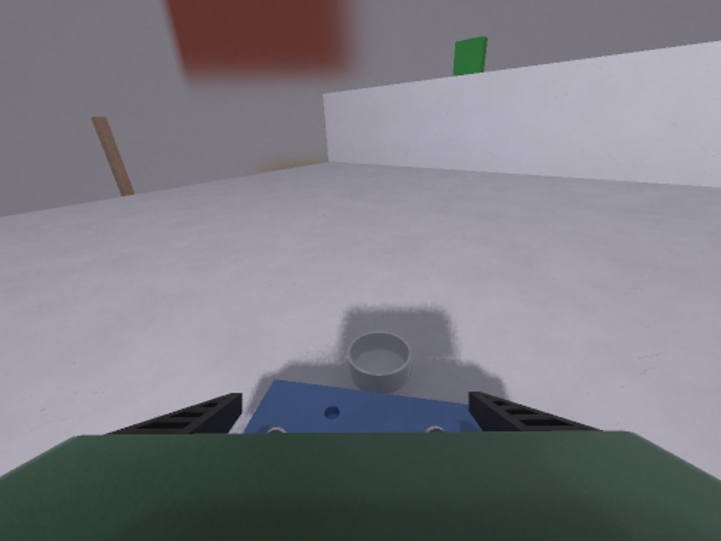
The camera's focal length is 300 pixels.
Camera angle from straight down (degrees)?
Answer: 64°.
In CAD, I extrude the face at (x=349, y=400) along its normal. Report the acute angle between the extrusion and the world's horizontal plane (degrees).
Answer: 90°.
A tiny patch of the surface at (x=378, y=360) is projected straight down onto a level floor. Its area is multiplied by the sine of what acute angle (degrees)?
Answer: 90°.
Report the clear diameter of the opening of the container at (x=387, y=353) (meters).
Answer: 0.04 m.
